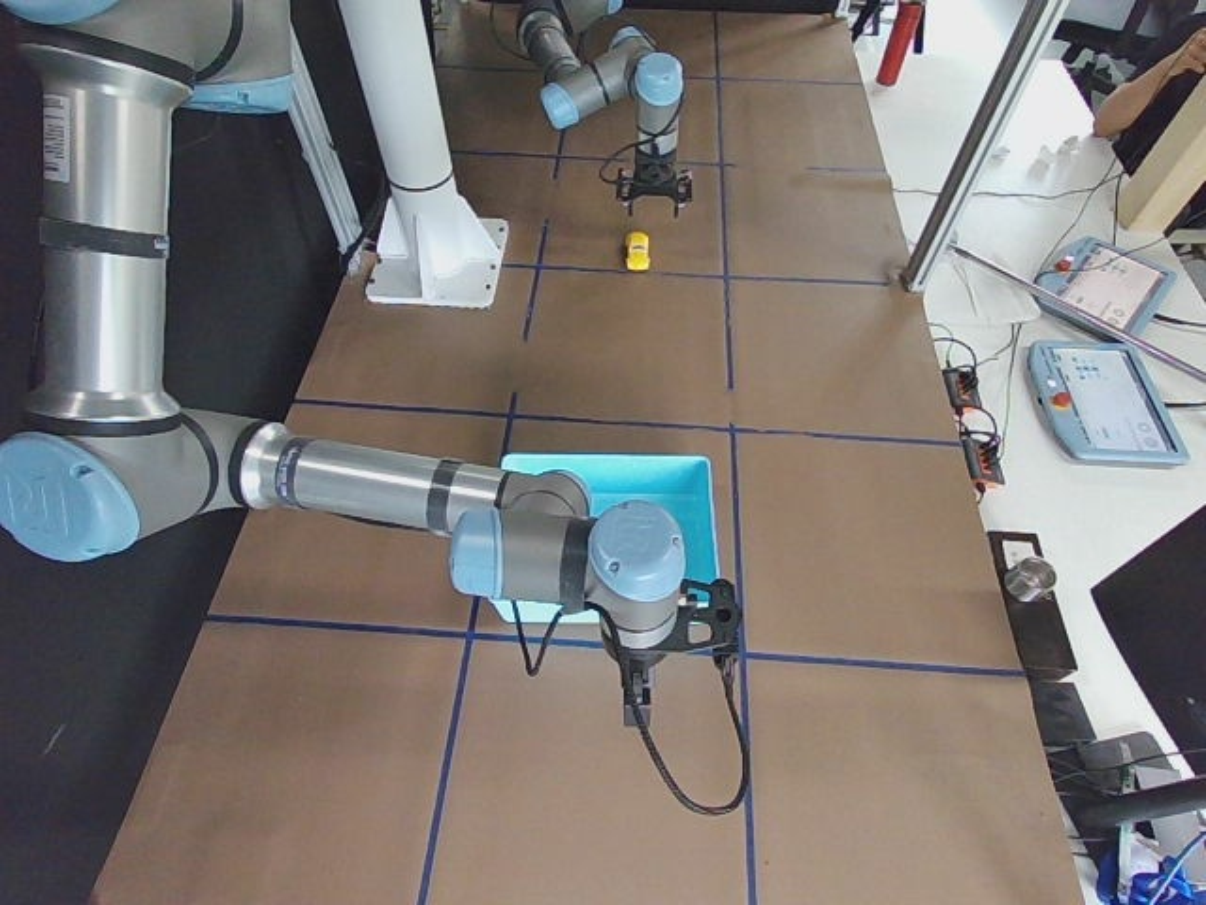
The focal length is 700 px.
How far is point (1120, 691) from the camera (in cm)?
108.0
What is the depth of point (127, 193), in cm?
55.9
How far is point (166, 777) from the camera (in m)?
0.914
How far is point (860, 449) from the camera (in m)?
1.218
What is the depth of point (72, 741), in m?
0.916
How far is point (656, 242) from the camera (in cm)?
152.1
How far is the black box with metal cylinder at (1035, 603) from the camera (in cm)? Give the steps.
Physical size: about 22.6 cm
Edges: (1017, 533), (1053, 673)
Size in pixels = sqrt((1053 - 1017)^2 + (673 - 533)^2) = 145 px
Depth = focal length * physical size / size in pixels = 700 * 22.6 / 145 = 109.1 cm
